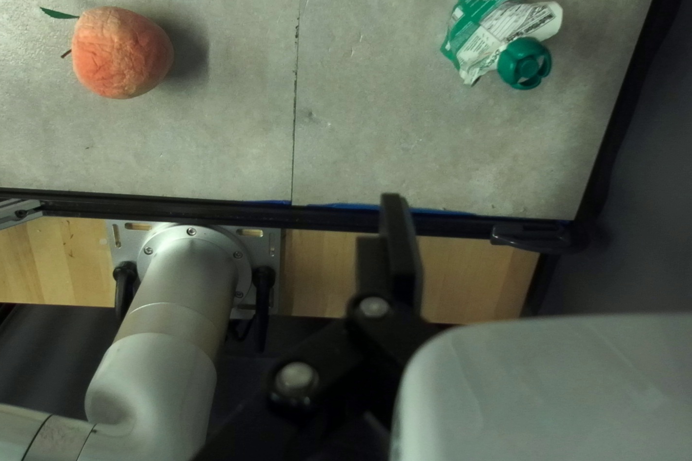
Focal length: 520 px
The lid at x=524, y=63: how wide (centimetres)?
I'd put it at 3.2 cm.

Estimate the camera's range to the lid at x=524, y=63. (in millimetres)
Depth: 322 mm.

